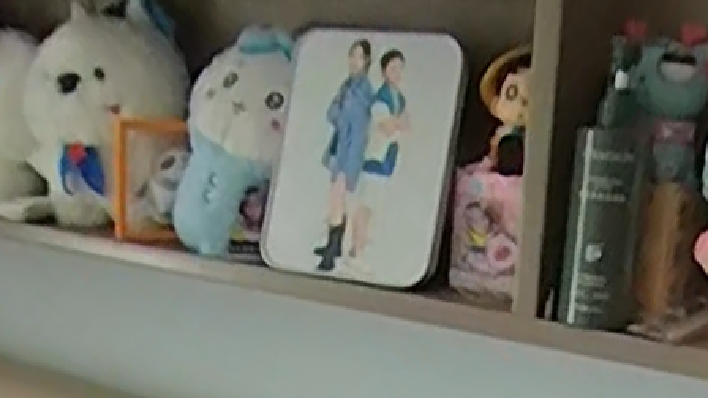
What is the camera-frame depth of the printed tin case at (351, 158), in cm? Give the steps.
Edges: (385, 31), (344, 280)
Actual span parallel to the image plane ≈ 20.1 cm
Apparent span = √((385 − 344)² + (280 − 31)²) = 252 px
Focal length ≈ 1040 px
Distance from the camera = focal length × actual span / apparent span = 1040 × 20.1 / 252 = 83.0 cm
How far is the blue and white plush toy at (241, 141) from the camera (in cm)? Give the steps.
Edges: (250, 26), (215, 257)
Actual span parallel to the image plane ≈ 20.7 cm
Apparent span = √((250 − 215)² + (257 − 26)²) = 234 px
Distance from the camera = focal length × actual span / apparent span = 1040 × 20.7 / 234 = 92.0 cm
